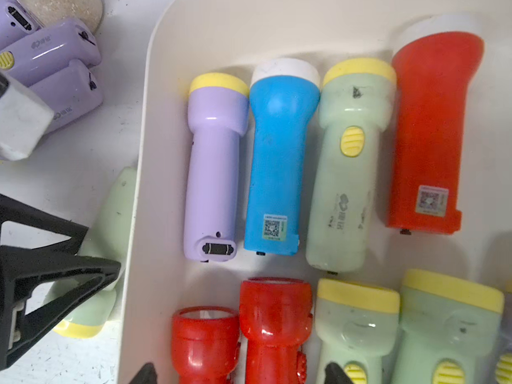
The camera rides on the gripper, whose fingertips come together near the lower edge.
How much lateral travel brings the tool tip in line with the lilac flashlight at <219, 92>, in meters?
0.016 to the left
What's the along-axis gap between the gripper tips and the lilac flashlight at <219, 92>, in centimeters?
14.2
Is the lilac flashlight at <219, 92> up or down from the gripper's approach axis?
up
